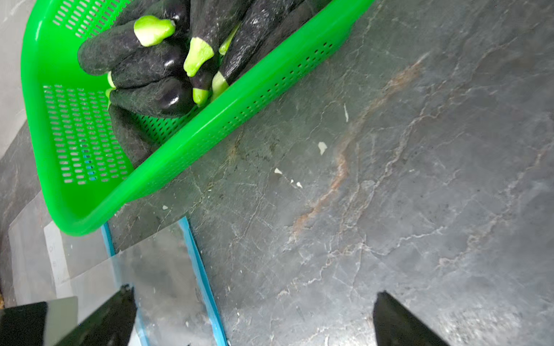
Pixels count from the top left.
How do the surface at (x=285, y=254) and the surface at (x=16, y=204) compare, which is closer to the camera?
surface at (x=285, y=254)
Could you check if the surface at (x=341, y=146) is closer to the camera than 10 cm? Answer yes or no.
no
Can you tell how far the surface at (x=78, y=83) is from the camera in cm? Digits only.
30.3
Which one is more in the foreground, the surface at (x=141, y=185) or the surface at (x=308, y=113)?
surface at (x=141, y=185)
